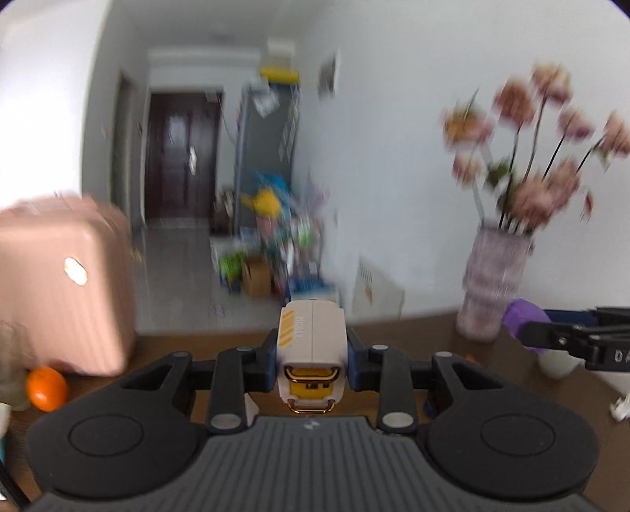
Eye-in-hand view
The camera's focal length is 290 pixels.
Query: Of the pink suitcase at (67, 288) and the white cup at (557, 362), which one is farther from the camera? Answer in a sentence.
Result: Comparing how far the white cup at (557, 362) and the pink suitcase at (67, 288) are from the camera, the farther is the white cup.
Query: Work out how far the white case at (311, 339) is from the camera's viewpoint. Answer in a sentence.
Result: Measured from the camera, the white case at (311, 339) is 12 centimeters away.
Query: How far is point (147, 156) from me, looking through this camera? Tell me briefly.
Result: The depth of point (147, 156) is 367 centimeters.
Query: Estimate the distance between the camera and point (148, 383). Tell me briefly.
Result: The scene depth at point (148, 383) is 8 centimeters.
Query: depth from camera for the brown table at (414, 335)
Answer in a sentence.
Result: From where the picture was taken, the brown table at (414, 335) is about 56 centimeters away.
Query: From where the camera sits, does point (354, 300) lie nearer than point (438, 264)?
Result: no
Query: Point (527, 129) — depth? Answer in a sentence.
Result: The estimated depth of point (527, 129) from the camera is 58 centimeters.
